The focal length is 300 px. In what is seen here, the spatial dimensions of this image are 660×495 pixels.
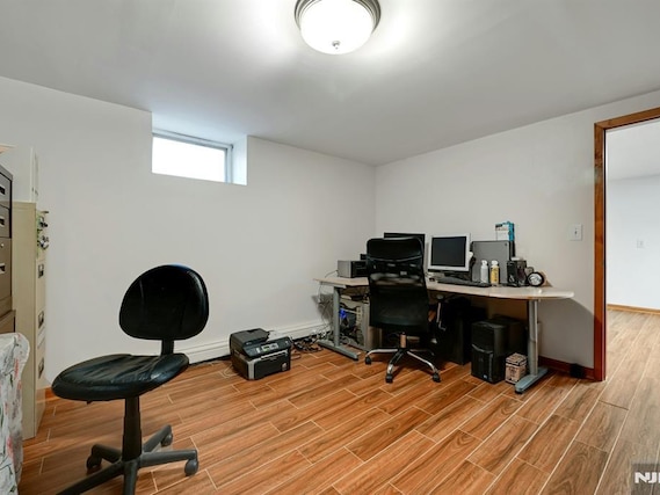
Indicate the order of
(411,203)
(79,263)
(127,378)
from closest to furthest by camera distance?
(127,378) < (79,263) < (411,203)

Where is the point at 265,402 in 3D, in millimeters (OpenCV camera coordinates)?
(-449, 1083, 2076)

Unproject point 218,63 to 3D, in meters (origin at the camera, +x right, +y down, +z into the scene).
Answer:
(-0.68, -1.13, 1.83)

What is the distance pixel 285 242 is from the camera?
3354mm

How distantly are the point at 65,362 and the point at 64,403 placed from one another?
307 mm

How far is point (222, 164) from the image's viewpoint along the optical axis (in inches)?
131

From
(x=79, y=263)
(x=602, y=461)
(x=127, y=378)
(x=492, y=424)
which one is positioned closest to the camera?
(x=127, y=378)

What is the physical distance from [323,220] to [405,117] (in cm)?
154

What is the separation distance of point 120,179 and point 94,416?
1724mm

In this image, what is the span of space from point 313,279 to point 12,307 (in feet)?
7.80

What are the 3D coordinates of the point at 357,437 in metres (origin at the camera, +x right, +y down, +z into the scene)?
(0.16, 1.08, 1.68)

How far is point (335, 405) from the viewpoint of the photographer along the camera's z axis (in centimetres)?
203

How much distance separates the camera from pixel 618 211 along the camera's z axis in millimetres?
5031

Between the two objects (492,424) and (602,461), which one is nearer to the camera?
(602,461)

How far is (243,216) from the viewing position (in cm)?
305

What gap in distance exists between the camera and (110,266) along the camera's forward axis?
7.86 feet

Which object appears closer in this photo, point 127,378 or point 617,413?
point 127,378

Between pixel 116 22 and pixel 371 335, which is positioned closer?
pixel 116 22

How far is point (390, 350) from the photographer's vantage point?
270cm

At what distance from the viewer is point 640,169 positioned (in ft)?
14.3

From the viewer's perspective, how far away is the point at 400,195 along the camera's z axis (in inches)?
154

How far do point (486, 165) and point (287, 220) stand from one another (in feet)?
7.19

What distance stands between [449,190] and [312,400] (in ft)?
8.53
